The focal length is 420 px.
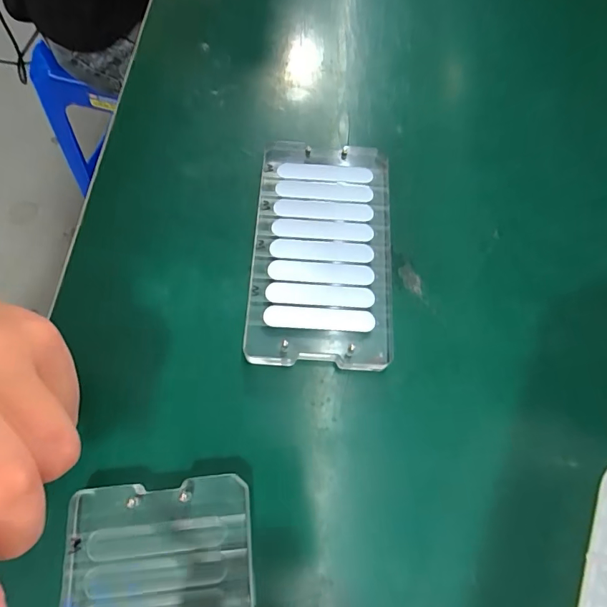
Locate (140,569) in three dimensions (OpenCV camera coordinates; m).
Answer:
(-0.060, 0.098, 0.155)

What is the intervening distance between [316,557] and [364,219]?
0.15 metres

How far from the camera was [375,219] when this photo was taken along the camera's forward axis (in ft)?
0.71

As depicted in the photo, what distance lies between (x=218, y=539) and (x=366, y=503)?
62 mm

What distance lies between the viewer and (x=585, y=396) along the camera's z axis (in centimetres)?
19.8

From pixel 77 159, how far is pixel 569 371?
90.9 cm

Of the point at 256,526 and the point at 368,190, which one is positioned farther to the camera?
the point at 368,190

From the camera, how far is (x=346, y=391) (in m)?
0.20

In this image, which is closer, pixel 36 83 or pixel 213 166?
pixel 213 166

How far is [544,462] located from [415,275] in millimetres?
103

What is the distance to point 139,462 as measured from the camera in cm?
18.0

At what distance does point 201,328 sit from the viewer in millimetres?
205

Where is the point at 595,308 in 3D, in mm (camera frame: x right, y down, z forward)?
(149, 2, 217)

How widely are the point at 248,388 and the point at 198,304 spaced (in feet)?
0.16

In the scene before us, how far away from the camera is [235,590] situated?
155 mm

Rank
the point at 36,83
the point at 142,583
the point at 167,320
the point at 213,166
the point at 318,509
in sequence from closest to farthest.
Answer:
the point at 142,583 < the point at 318,509 < the point at 167,320 < the point at 213,166 < the point at 36,83

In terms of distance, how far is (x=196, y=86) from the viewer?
0.26 meters

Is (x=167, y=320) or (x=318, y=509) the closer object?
(x=318, y=509)

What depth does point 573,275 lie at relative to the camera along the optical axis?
226 mm

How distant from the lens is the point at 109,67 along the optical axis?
0.60 metres

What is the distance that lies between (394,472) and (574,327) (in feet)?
0.39

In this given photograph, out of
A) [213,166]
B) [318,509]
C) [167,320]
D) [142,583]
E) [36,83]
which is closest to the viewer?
[142,583]

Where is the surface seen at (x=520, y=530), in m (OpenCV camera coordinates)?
(0.092, 0.096, 0.179)
